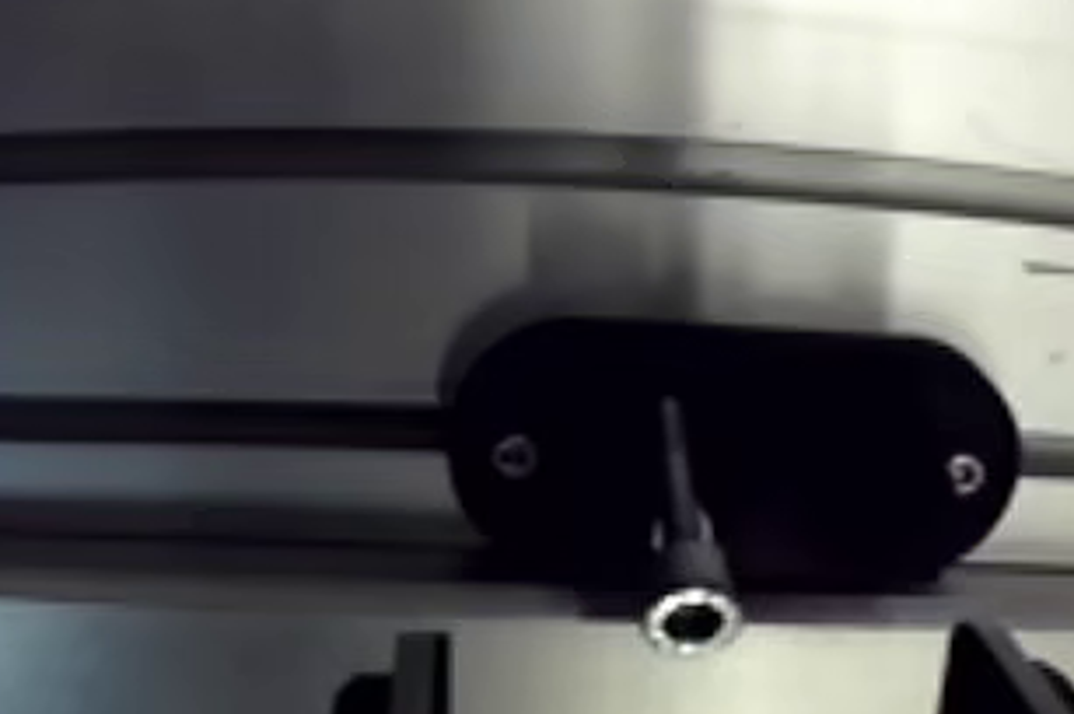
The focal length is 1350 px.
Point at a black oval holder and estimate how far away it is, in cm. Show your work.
Pixel: (865, 467)
Opposite edges: (447, 450), (1021, 471)
Span in pixels = √((1021 − 447)² + (471 − 450)²) = 574 px
Real span ≈ 10.4 cm
Distance from the camera = focal length × real span ÷ span in pixels = 1350 × 10.4 ÷ 574 = 24.5 cm
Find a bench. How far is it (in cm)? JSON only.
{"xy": [43, 285], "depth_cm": 22.9}
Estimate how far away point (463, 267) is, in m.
0.226
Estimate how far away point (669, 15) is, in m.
0.205
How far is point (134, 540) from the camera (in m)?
0.252
